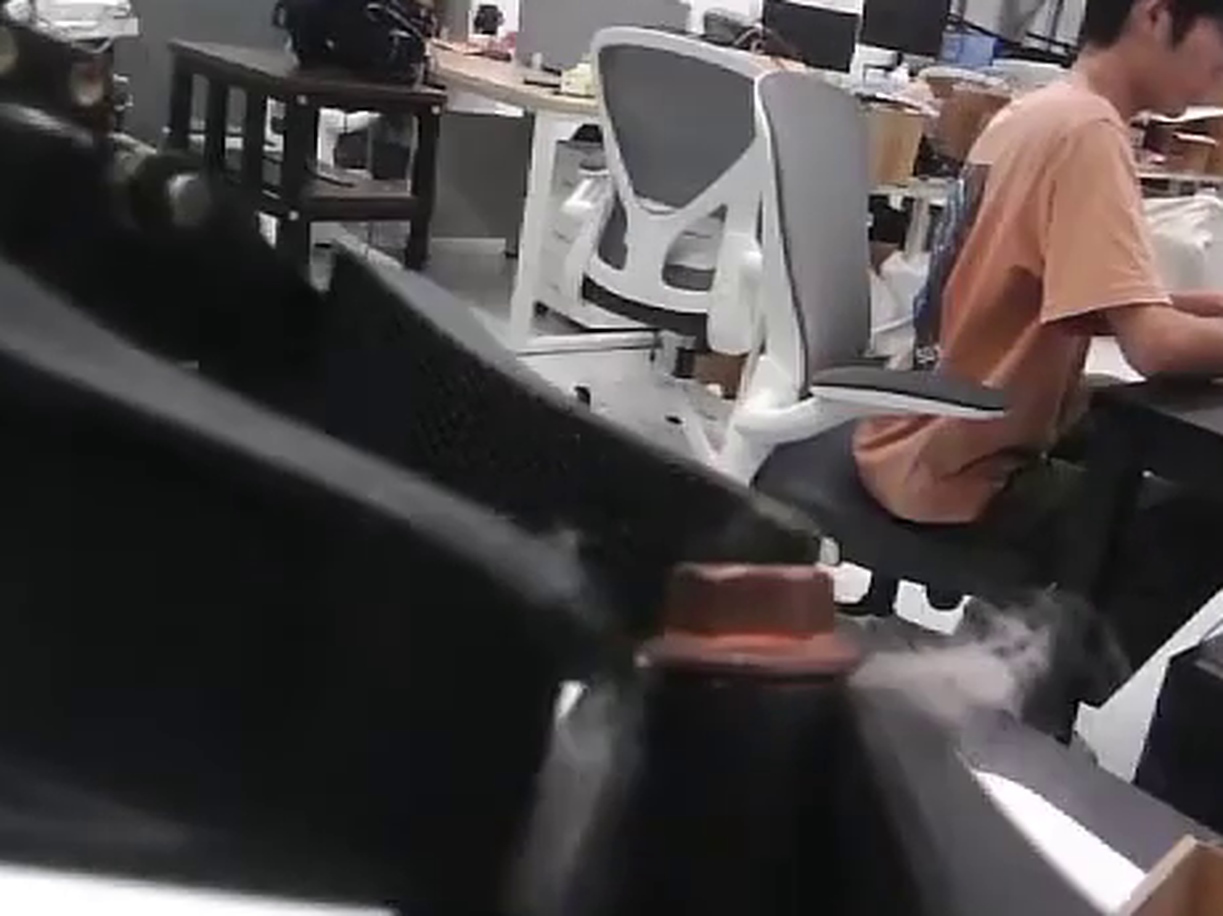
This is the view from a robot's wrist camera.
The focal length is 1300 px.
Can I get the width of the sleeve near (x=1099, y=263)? Around 0.12 metres, I'd say.
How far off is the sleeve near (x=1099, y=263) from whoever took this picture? The camera is 1.56 metres from the sleeve near (x=1099, y=263).
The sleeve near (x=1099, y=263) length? My estimate is 0.22 metres.
